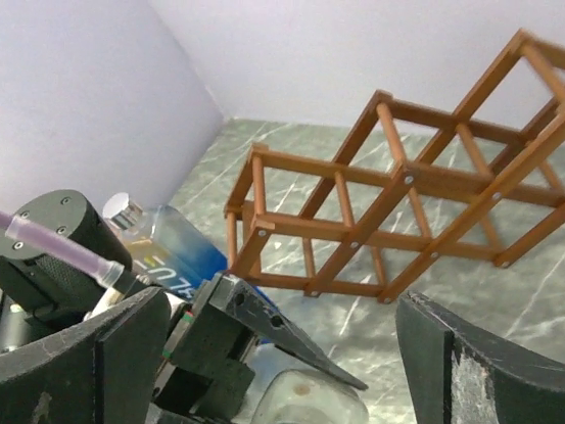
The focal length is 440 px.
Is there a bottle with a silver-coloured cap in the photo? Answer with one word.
Yes

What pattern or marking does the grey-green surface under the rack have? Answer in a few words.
Pale, marble-like veins

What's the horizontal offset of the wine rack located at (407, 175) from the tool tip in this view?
Roughly 10.6 centimeters right for the wine rack located at (407, 175).

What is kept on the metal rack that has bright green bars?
The rack is brown and looks wooden, not green metal, and nothing is on it.

